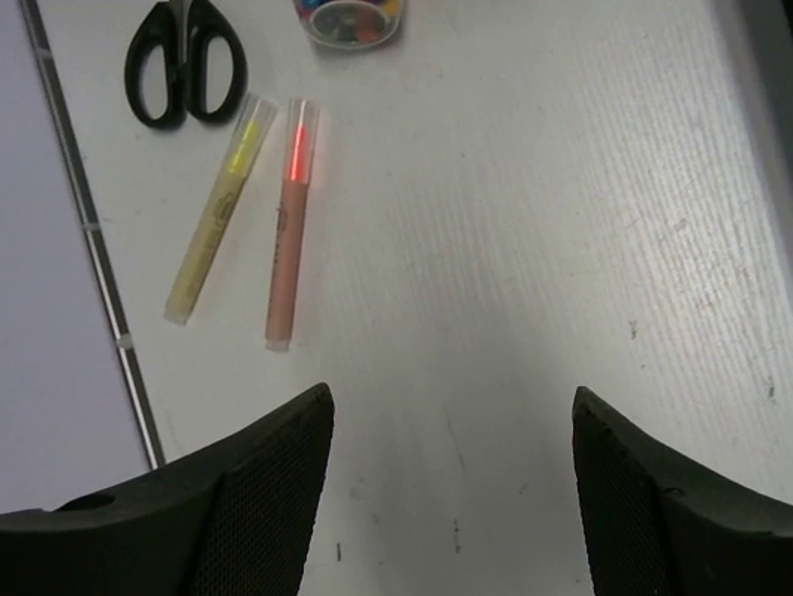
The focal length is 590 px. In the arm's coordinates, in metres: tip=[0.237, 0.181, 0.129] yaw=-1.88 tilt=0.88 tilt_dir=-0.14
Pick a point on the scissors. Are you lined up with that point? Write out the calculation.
Scissors: at (180, 26)
Where the gripper would land if it went straight down: (513, 365)
Gap right in the picture ≈ -0.166 m
Gap up in the picture ≈ 0.164 m
Picture right, in the arm's axes = (cos(yaw), sin(yaw)) = (cos(-1.88), sin(-1.88)) = (-0.304, -0.953)
Picture up, in the arm's axes = (-sin(yaw), cos(yaw)) = (0.953, -0.304)
Move = gap right * picture right + gap up * picture up = -0.166 * (-0.304, -0.953) + 0.164 * (0.953, -0.304) = (0.207, 0.108) m
Goal = tip + move = (0.237, 0.181) + (0.207, 0.108) = (0.444, 0.289) m
Length of the move = sqrt(0.207^2 + 0.108^2) = 0.233 m
Lined up (within 0.02 m)? 0.233 >= 0.02, so no
